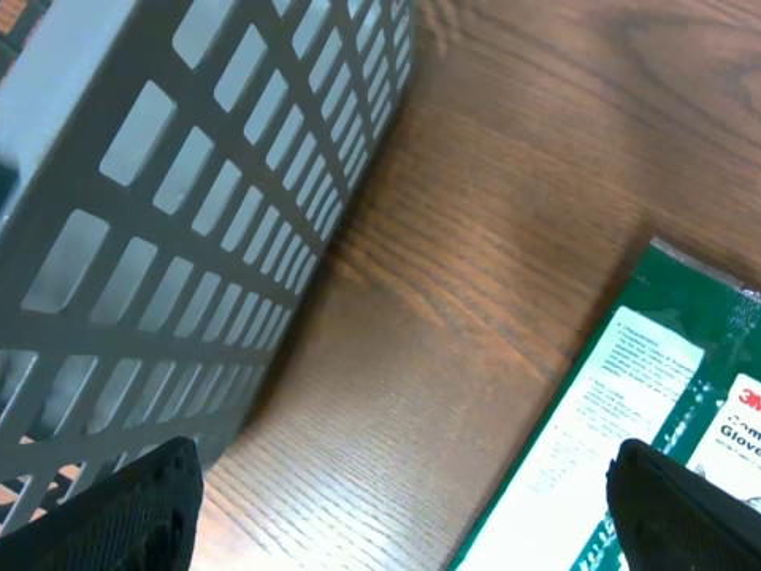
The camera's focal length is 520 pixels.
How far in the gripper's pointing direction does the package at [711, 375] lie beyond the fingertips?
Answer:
The package at [711, 375] is 15.9 centimeters ahead.
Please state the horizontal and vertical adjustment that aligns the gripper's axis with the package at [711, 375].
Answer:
Go 17.0 centimeters right and 9.4 centimeters down.
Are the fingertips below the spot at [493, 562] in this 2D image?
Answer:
No.
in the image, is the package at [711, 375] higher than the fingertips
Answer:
Yes.
